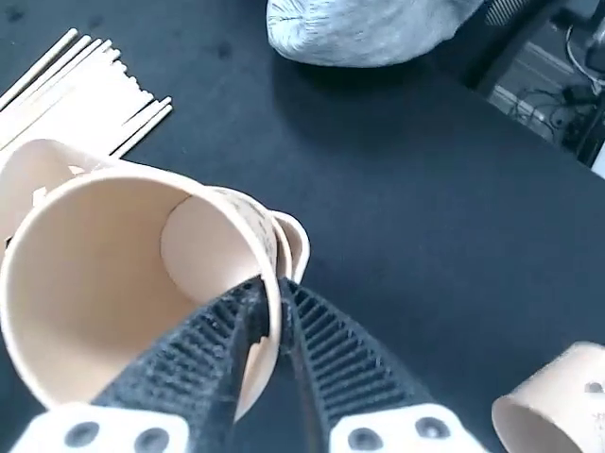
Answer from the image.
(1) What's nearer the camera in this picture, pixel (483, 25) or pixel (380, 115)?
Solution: pixel (380, 115)
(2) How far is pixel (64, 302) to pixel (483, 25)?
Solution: about 59.6 cm
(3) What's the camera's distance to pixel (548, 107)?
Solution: about 121.9 cm
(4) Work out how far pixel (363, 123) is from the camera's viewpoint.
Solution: about 41.4 cm
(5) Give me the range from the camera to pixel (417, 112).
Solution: about 42.5 cm
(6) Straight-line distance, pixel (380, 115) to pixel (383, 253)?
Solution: about 14.0 cm
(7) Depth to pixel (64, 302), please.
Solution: about 15.0 cm
